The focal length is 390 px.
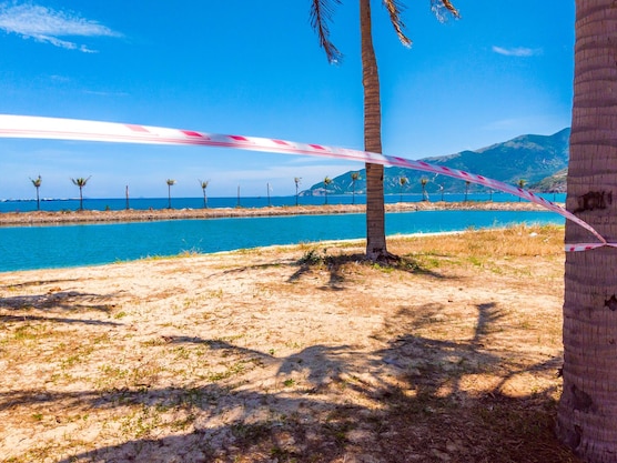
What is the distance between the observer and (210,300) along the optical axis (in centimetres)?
668

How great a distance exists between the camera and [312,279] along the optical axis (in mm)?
8277

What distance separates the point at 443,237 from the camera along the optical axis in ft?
56.2

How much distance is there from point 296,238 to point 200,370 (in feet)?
119

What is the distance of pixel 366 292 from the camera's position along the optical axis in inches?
287

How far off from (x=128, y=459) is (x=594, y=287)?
3.20 meters

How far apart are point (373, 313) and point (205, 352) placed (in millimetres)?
2654

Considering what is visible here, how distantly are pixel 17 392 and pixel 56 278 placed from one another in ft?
20.1

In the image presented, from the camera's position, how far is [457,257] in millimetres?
10972

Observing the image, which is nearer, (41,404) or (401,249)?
(41,404)

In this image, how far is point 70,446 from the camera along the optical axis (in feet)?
8.80

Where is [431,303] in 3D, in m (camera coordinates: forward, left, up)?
(6.54, -2.06, -1.21)

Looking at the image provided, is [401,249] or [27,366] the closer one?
[27,366]

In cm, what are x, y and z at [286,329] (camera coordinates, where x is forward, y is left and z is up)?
(523, 30, -133)

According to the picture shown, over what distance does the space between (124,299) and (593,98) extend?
6960mm

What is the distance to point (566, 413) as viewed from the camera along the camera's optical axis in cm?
261

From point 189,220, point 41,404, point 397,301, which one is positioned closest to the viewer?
point 41,404

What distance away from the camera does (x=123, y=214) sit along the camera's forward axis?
73348 mm

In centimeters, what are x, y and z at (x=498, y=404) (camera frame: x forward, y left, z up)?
(324, -158, -144)

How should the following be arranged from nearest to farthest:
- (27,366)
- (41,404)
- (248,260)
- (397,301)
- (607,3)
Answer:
(607,3) → (41,404) → (27,366) → (397,301) → (248,260)

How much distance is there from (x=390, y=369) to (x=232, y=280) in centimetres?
486

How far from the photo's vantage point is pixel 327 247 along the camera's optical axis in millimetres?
13681

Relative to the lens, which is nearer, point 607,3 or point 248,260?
point 607,3
